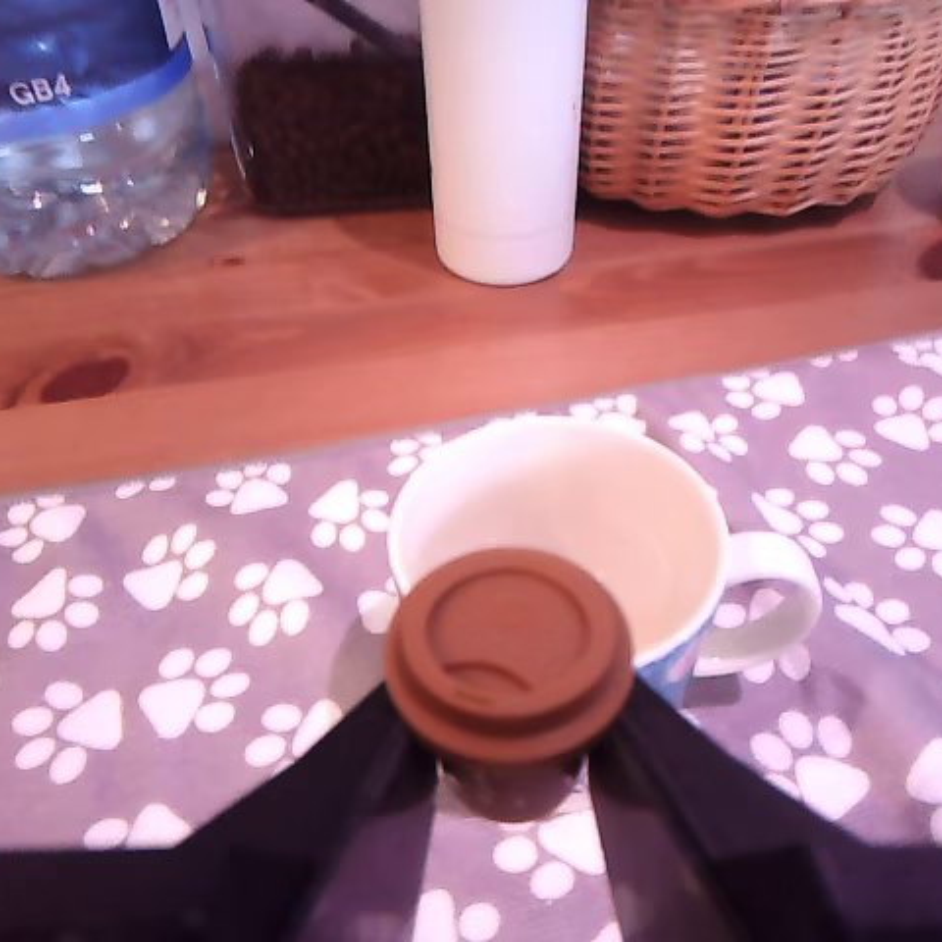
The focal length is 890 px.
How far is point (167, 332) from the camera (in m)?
0.411
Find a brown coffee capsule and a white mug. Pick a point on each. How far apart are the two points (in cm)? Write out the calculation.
Brown coffee capsule: at (511, 676), depth ≈ 10.6 cm
White mug: at (597, 495), depth ≈ 25.0 cm
Gap across the image ≈ 3.6 cm
Depth gap = 25.0 - 10.6 = 14.4 cm
Distance = sqrt(gap across the image^2 + depth gap^2) = sqrt(3.6^2 + 14.4^2) = 14.8 cm
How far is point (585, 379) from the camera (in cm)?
37.7
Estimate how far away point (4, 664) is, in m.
0.286
